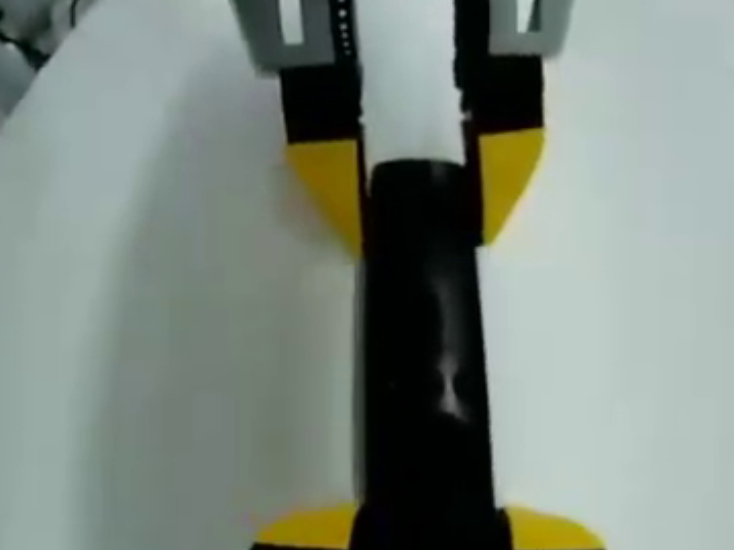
Point <541, 367> is less than 70 millimeters from camera, true? Yes or no?
=> No.
What's the camera depth reading for point <351, 153>?
=> 134 millimeters.
Estimate depth: point <162, 1>.
=> 288 millimeters.
How far away from the viewer does point <469, 284> sit?
=> 148 millimeters.
